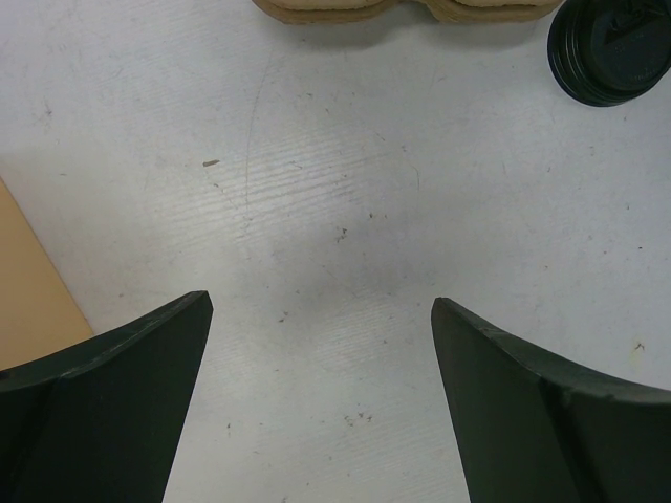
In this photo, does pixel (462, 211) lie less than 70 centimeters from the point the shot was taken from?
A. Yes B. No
A
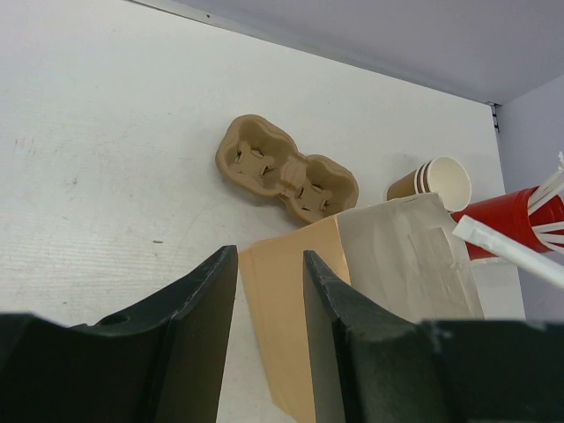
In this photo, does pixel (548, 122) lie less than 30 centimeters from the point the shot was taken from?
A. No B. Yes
A
